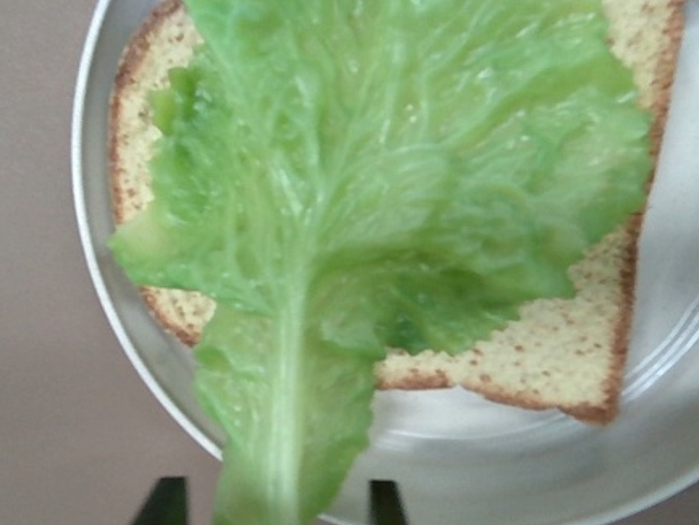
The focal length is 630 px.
Q: Along the viewing direction, how far away is the spot at pixel [320, 183]?
(1) 19.6 cm
(2) 6.3 cm
(3) 9.2 cm
(4) 13.5 cm
A: (4) 13.5 cm
Q: What's the range from the camera to the spot at pixel [569, 136]?
(1) 28.3 cm
(2) 14.2 cm
A: (2) 14.2 cm
Q: Report the depth value at the spot at pixel [404, 398].
(1) 18.4 cm
(2) 37.1 cm
A: (1) 18.4 cm
Q: I'd like to know the distance between the spot at pixel [349, 50] and the spot at pixel [569, 136].
(1) 55.1 cm
(2) 5.2 cm
(3) 11.4 cm
(4) 25.1 cm
A: (2) 5.2 cm
Q: Compute the depth of the spot at pixel [16, 28] in camera coordinates.
(1) 54.2 cm
(2) 11.8 cm
(3) 32.6 cm
(4) 19.6 cm
A: (4) 19.6 cm
